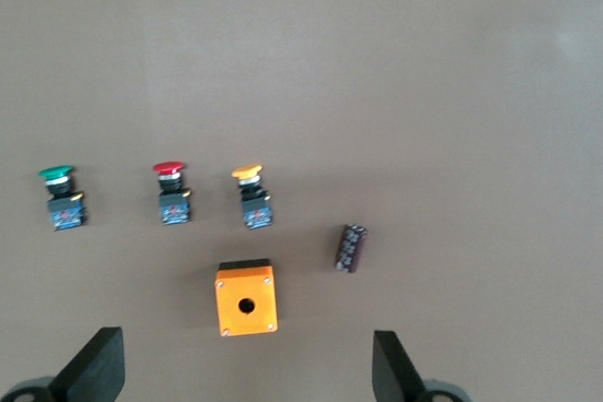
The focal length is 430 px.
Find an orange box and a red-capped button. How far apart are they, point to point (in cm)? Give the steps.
Orange box: pixel (245, 286), depth ~ 53.4 cm
Red-capped button: pixel (171, 167), depth ~ 53.8 cm
Gap across the image ~ 17.6 cm
Depth gap = 53.8 - 53.4 = 0.4 cm
Distance = sqrt(gap across the image**2 + depth gap**2) = sqrt(17.6**2 + 0.4**2) = 17.6 cm
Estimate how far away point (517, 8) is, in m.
0.552
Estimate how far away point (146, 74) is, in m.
0.538
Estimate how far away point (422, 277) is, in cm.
61.4
